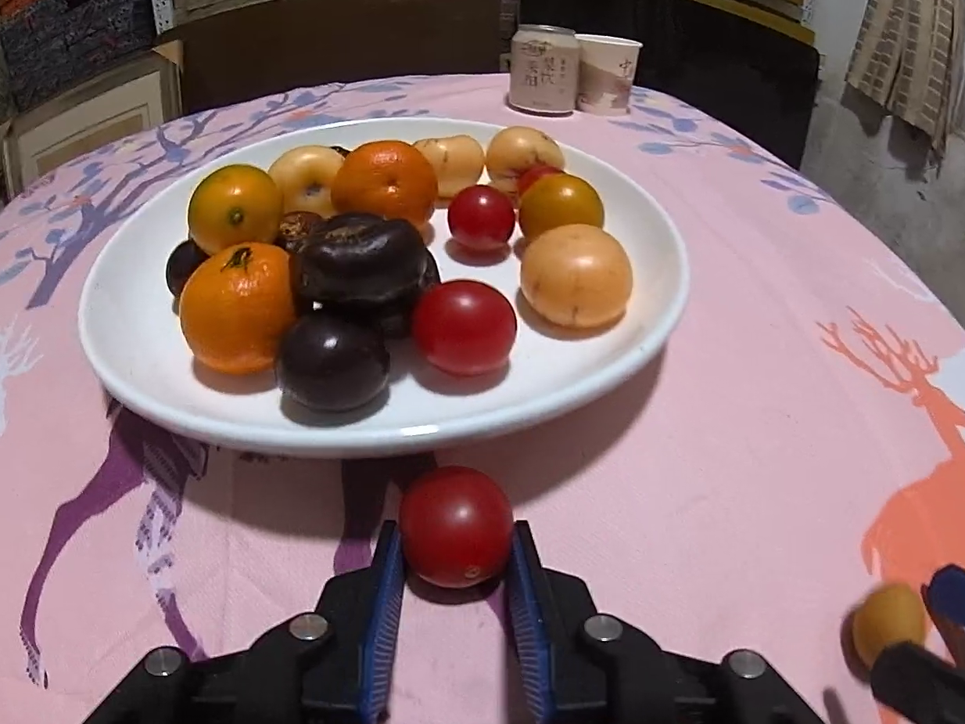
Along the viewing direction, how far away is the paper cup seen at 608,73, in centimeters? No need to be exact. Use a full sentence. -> Along the camera's viewing axis, the paper cup seen at 608,73 is 36 centimeters out.
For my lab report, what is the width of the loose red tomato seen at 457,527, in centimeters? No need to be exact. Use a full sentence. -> The true width of the loose red tomato seen at 457,527 is 3 centimeters.
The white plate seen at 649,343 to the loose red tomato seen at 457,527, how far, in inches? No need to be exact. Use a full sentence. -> distance from the white plate seen at 649,343 to the loose red tomato seen at 457,527 is roughly 3 inches
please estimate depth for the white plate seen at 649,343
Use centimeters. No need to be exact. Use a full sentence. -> The range from the camera to the white plate seen at 649,343 is 13 centimeters.
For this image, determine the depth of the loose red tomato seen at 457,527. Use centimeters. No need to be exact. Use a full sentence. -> The loose red tomato seen at 457,527 sits 11 centimeters from the camera.
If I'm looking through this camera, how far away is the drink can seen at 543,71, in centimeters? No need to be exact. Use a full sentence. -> The z-distance from the camera to the drink can seen at 543,71 is 35 centimeters.
